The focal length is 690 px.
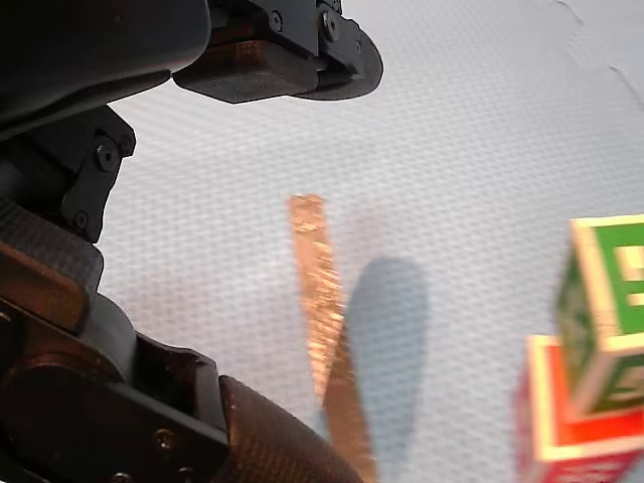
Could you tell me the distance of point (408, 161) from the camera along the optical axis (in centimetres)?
23.7

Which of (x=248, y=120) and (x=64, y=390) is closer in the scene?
(x=64, y=390)

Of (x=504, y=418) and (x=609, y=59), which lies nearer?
(x=504, y=418)

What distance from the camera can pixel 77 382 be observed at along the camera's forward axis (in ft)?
0.262

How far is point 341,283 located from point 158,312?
59 millimetres

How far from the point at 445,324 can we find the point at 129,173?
134 mm

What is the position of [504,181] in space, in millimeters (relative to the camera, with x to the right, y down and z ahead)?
(76, -31, 225)

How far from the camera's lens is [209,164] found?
25.3 cm

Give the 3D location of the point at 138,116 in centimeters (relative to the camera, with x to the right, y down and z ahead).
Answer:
(-6.1, -6.5, 27.7)

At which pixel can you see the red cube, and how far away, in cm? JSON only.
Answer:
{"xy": [564, 424], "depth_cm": 13.7}

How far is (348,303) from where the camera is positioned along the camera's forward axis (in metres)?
0.208

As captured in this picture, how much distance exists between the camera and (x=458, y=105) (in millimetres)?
250

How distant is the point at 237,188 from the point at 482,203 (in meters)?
0.086

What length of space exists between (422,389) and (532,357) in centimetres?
4.5

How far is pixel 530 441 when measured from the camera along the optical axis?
147 mm

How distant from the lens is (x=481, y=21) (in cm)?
28.2

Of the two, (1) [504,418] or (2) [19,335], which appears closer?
(2) [19,335]

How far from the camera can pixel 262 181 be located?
24.3cm

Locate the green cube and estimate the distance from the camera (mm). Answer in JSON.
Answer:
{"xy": [615, 312], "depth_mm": 112}
